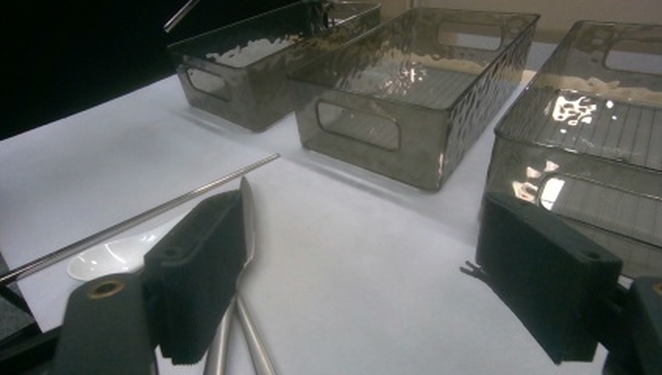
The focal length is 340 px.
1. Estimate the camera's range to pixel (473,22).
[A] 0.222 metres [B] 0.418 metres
[B]
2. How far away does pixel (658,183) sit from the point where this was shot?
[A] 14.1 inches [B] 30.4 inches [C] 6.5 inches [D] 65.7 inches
[C]
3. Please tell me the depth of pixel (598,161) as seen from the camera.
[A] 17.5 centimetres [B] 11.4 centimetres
[A]
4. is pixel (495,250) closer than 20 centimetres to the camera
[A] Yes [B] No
[A]
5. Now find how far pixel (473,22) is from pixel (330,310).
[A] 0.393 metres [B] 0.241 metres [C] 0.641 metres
[A]
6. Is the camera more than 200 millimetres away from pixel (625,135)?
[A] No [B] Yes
[B]
